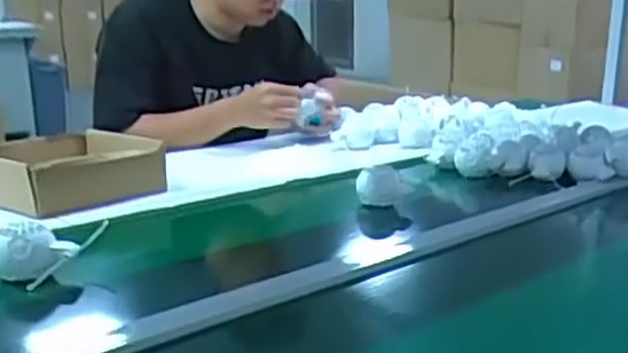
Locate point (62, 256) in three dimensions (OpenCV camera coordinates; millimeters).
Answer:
(-260, 85, 824)

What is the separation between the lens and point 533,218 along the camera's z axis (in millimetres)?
1060

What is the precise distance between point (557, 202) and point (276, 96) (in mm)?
601

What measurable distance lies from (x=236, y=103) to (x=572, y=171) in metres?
0.645

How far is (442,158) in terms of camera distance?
132.1 centimetres

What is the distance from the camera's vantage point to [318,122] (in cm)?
157.1

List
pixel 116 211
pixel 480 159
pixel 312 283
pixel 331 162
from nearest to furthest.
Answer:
1. pixel 312 283
2. pixel 116 211
3. pixel 480 159
4. pixel 331 162

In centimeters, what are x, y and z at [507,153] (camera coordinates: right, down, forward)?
(33.7, -4.2, 128.7)

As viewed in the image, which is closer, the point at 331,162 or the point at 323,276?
the point at 323,276

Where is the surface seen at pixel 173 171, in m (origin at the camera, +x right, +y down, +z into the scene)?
(-0.260, -0.008, 1.464)

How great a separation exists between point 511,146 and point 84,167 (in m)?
0.699

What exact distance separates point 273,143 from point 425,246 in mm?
712

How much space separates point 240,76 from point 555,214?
3.322 ft

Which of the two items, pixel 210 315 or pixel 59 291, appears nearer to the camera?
pixel 210 315

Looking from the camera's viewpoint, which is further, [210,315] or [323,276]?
[323,276]

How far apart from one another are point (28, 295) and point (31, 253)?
44 millimetres

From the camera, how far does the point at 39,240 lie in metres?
0.818

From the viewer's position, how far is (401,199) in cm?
110.5

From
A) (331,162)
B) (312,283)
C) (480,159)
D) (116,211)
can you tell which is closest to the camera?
(312,283)

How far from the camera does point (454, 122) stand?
4.841 feet

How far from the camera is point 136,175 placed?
3.822 feet

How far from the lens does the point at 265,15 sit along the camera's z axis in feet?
5.112

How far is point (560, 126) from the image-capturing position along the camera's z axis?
141.6 cm
